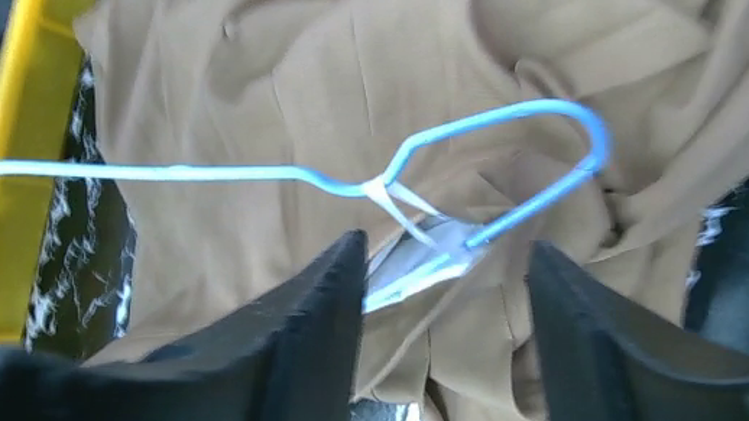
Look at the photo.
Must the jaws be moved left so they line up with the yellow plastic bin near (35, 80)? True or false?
True
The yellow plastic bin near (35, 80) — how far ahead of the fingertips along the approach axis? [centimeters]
25.7 cm
